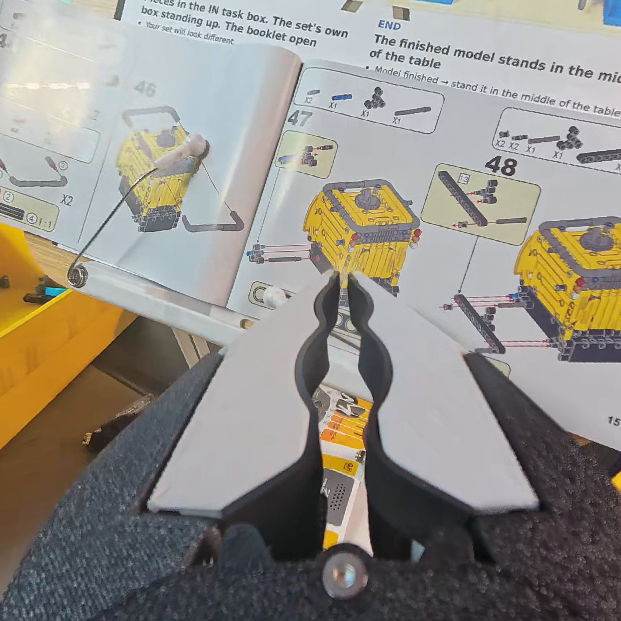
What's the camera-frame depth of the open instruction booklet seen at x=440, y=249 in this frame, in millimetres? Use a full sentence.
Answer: From the lens, the open instruction booklet seen at x=440, y=249 is about 173 mm away.
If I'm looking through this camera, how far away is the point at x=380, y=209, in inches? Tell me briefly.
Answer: The point at x=380, y=209 sits 7.2 in from the camera.
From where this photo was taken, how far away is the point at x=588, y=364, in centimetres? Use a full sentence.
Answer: The distance between the lens and the point at x=588, y=364 is 15.1 cm.
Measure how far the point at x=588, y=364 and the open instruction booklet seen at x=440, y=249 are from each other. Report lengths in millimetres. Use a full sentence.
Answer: The straight-line distance between the point at x=588, y=364 and the open instruction booklet seen at x=440, y=249 is 76 mm.
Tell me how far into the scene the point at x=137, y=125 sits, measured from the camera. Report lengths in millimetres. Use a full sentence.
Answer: In camera coordinates, the point at x=137, y=125 has a depth of 228 mm.
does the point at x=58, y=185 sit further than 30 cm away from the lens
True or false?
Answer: False.
